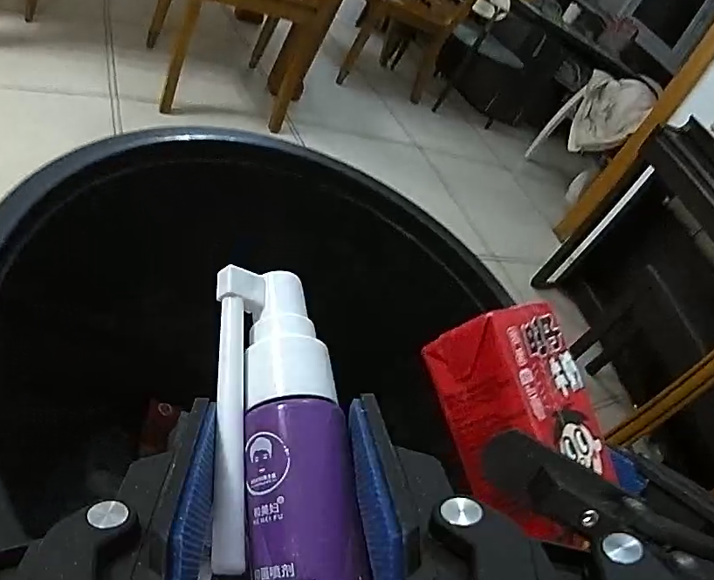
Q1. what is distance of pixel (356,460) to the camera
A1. Around 4.5 in.

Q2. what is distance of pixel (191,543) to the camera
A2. Around 3.2 in.

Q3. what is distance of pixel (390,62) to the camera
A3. Around 107.6 in.

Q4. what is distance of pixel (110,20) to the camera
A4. Around 68.4 in.

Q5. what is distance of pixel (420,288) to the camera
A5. Around 12.2 in.

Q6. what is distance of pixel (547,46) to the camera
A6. Around 105.1 in.

